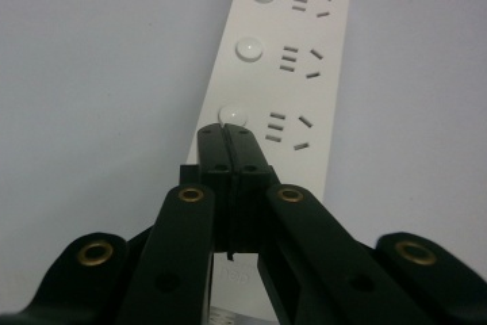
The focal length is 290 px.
(1) Estimate how far from the lens the round button at (x=248, y=46) is.
Solution: 16.4 centimetres
(2) How broad is the round button at (x=248, y=46)?
Solution: 1.5 centimetres
